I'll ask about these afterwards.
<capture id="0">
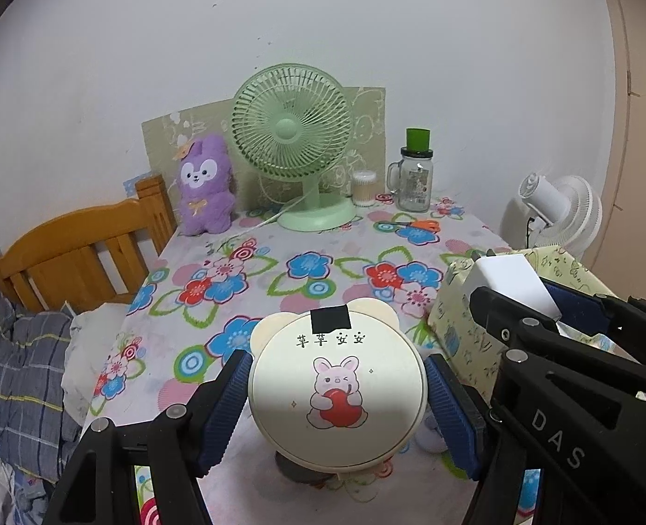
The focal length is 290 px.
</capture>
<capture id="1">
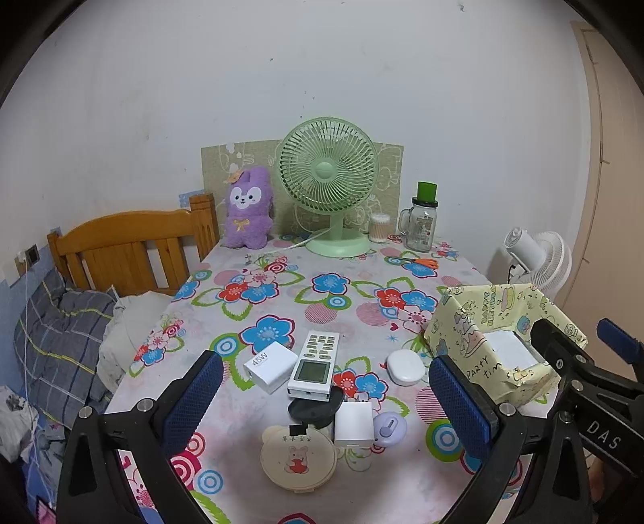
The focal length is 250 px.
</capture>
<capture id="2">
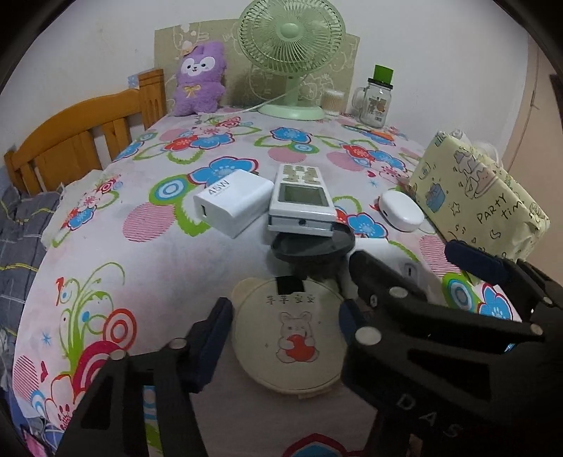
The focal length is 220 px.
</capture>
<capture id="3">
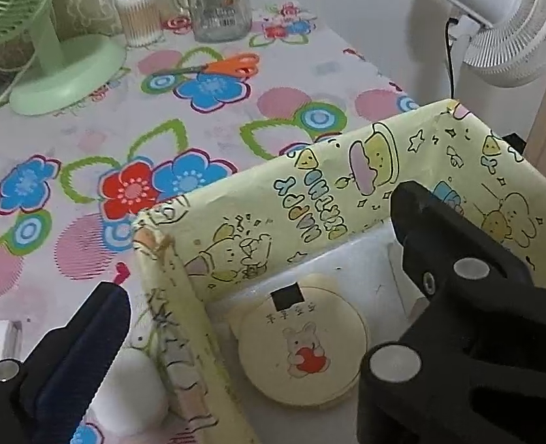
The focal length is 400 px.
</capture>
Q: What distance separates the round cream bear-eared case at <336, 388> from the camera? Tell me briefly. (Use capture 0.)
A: Roughly 10.4 centimeters.
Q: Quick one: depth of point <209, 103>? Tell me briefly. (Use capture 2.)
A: 42.5 centimeters, roughly.
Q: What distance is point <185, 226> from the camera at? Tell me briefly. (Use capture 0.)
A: 59.7 centimeters, roughly.
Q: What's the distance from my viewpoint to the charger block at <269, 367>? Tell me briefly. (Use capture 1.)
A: About 27.5 centimeters.
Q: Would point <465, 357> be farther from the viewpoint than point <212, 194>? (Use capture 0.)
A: no
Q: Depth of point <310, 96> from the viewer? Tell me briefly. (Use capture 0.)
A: 39.9 centimeters or so.
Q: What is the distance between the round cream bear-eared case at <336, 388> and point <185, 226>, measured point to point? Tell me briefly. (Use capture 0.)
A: Roughly 60.2 centimeters in a straight line.
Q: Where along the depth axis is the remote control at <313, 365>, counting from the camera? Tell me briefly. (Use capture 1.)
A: Roughly 27.2 centimeters from the viewpoint.
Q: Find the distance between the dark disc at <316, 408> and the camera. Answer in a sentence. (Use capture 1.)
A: I'd say 23.0 centimeters.
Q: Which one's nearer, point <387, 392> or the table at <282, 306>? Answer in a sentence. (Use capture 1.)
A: Point <387, 392> is closest.
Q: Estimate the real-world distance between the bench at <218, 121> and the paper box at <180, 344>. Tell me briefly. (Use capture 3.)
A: 27.2 centimeters
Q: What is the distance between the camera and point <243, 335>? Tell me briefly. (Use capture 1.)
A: Estimated at 35.5 centimeters.
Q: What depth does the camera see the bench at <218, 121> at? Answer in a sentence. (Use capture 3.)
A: The depth is 37.2 centimeters.
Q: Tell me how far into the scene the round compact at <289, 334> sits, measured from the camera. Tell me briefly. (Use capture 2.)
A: Depth: 11.4 centimeters.
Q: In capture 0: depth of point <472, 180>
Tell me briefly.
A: 74.1 centimeters or so.
